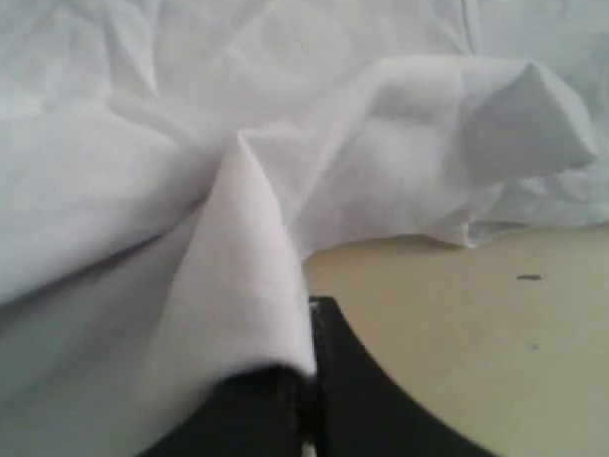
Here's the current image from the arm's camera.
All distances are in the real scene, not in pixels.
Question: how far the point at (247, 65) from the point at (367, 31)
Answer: Around 4.7 centimeters.

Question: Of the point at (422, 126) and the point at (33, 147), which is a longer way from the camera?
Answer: The point at (422, 126).

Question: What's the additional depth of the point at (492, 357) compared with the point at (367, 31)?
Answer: Around 4.2 centimeters.

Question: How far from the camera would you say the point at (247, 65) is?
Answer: Around 16.6 centimeters.

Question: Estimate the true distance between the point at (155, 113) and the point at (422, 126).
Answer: Around 9.3 centimeters.

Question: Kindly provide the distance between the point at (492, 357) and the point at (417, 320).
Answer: Around 4.3 centimeters.

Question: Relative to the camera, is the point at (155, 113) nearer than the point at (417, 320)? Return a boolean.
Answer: True

